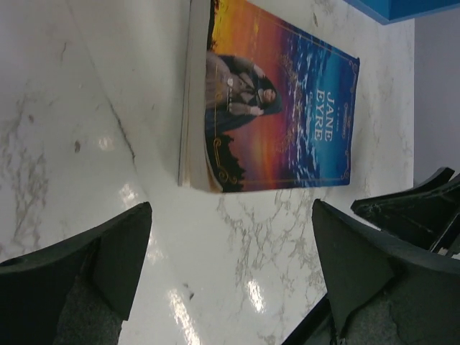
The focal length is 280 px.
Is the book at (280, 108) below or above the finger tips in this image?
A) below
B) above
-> B
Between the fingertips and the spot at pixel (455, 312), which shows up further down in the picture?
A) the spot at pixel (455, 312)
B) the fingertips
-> A
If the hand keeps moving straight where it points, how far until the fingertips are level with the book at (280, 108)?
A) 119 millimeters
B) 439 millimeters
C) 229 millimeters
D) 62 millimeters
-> A
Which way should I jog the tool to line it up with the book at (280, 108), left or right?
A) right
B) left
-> A
